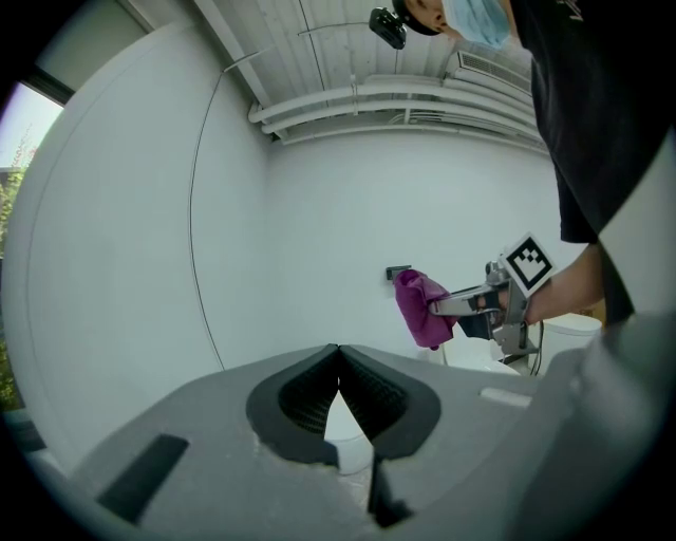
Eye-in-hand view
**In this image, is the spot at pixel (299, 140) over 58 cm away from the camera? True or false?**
True

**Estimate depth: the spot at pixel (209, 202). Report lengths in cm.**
Depth: 75 cm.

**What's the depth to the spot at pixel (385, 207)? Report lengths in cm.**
Maybe 128 cm.

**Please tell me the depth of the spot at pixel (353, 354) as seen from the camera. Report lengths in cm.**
About 10 cm.

